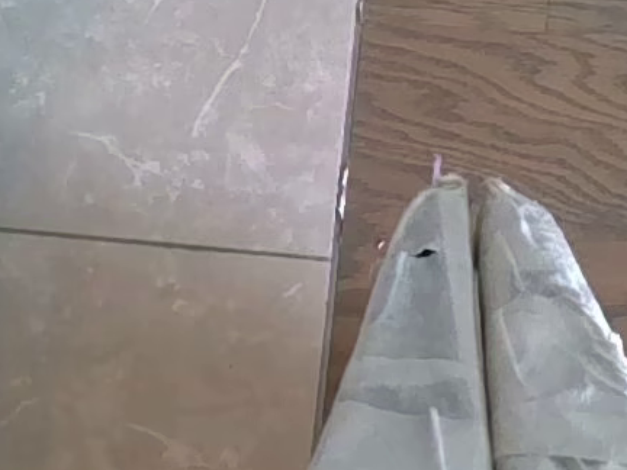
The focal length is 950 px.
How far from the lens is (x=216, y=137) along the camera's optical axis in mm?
642

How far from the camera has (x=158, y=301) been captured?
62.8 cm

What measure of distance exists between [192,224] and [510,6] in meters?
0.264

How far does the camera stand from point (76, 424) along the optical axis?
0.619 meters

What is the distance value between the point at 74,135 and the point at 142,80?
59mm

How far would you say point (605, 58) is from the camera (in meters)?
0.631

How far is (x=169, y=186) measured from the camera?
2.096ft

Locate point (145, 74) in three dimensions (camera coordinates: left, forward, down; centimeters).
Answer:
(11.1, 65.2, -10.9)

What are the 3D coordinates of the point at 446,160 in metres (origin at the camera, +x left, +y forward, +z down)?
(-0.091, 0.623, -0.049)

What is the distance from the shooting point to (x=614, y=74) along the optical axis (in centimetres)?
62.9

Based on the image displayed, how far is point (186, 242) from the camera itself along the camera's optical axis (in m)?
0.632

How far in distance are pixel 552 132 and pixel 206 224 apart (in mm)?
241

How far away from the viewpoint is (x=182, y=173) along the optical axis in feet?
2.099

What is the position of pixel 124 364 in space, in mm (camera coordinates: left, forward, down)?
(121, 623, 86)

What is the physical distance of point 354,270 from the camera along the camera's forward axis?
61.8cm

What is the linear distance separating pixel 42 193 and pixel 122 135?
66 mm

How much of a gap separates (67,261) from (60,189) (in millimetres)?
50

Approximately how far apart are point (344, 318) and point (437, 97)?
163mm
